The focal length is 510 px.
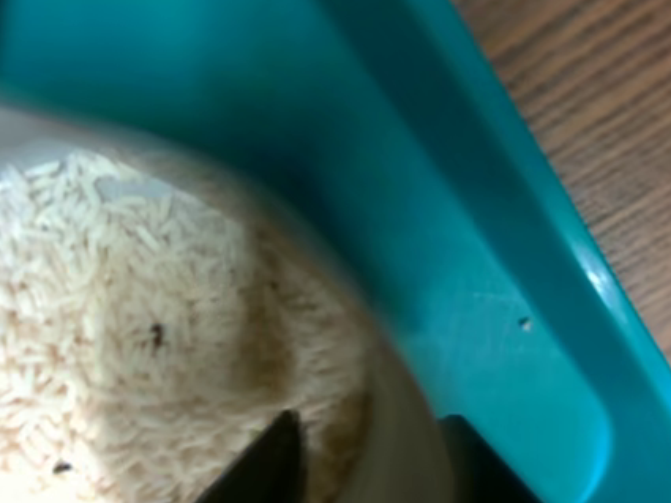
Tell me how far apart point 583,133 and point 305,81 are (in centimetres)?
5.4

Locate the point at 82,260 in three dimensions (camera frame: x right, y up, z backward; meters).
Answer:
(-0.043, -0.002, -0.091)

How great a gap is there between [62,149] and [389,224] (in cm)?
5.9

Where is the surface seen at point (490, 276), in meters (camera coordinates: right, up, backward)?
(0.033, -0.005, -0.106)

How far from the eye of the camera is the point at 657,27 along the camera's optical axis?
0.087 m

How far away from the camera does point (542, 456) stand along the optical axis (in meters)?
0.125

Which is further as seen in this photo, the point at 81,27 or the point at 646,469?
the point at 646,469

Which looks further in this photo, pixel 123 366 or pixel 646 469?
pixel 646 469

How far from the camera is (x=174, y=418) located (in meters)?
0.098

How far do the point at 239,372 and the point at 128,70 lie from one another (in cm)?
5.8

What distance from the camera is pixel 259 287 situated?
0.095m

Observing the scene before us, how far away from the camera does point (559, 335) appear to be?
4.32 inches

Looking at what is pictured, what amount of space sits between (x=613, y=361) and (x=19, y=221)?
0.115 metres

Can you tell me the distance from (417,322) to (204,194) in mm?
52

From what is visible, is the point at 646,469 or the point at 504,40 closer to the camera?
the point at 504,40

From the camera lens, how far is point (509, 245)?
3.92 inches

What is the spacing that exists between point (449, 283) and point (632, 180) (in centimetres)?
4.2

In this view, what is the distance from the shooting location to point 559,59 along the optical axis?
91 millimetres

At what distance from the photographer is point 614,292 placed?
90 millimetres

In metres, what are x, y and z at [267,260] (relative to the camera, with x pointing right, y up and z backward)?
(-0.012, -0.002, -0.095)

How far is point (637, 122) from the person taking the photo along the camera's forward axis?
94 millimetres
